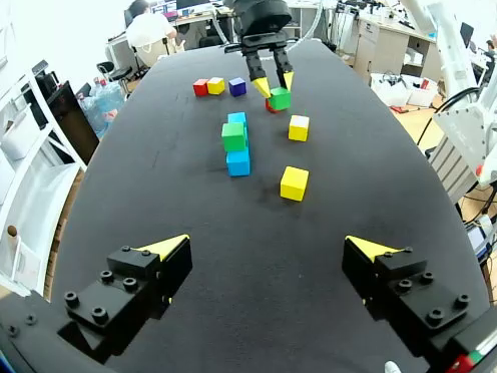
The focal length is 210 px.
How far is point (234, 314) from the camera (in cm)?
18.3
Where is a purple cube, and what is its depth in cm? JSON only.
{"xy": [237, 84], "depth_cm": 44.7}
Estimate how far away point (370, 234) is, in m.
0.240
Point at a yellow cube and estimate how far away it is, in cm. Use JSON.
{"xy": [295, 177], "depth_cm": 27.0}
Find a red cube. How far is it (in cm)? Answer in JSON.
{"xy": [201, 84], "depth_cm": 45.9}
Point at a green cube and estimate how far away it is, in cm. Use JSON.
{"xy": [232, 134], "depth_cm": 28.5}
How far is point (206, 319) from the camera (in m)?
0.177
